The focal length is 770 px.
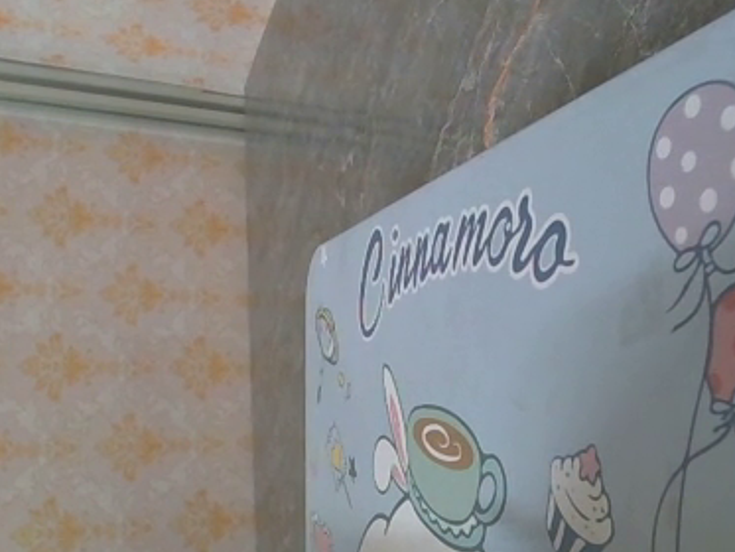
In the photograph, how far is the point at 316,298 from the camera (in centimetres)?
20.1

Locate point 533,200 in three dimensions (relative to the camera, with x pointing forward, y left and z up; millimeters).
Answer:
(109, -24, 11)

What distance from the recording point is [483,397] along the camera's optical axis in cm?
11.9

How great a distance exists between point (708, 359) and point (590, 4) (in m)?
0.176

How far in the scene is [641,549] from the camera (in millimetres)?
83

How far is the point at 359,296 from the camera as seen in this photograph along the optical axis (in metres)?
0.173

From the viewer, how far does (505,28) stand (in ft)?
0.898

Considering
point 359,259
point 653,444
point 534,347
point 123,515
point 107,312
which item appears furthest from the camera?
point 107,312

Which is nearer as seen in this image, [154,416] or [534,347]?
[534,347]

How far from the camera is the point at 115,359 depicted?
72.5 cm

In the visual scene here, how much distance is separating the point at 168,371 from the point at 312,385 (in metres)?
0.565

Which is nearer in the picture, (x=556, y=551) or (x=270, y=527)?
(x=556, y=551)

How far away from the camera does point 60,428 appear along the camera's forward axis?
2.269 ft

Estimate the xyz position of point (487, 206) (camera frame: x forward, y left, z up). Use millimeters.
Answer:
(121, -19, 11)

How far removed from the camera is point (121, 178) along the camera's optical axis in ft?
2.561

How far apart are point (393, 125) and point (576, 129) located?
28.1 centimetres

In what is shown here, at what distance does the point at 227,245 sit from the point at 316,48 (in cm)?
31.6

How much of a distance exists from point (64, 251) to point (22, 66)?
171 millimetres

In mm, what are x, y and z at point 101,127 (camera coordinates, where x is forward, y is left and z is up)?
(789, 254, 142)

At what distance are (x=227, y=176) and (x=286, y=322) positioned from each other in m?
0.300

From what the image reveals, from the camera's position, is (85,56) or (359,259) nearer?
(359,259)

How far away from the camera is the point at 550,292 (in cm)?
10.4

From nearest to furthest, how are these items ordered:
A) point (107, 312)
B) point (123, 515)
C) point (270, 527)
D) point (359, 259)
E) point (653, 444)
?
point (653, 444) < point (359, 259) < point (270, 527) < point (123, 515) < point (107, 312)
